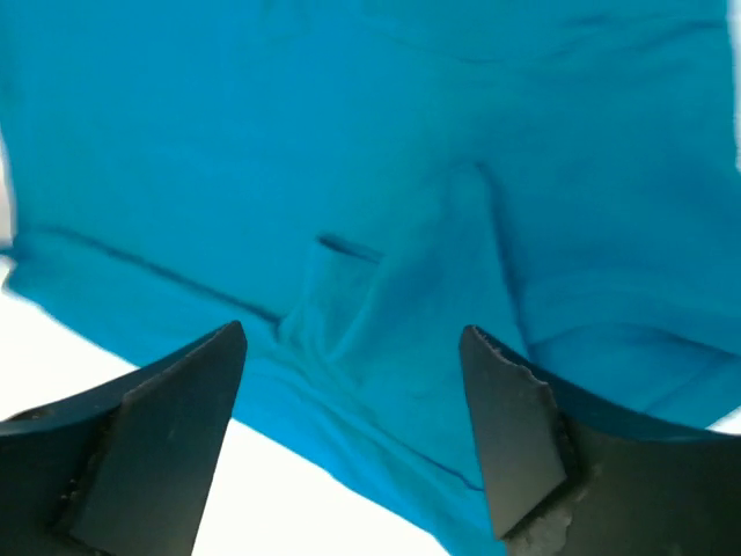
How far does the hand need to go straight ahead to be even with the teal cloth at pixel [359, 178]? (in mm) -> approximately 133 mm
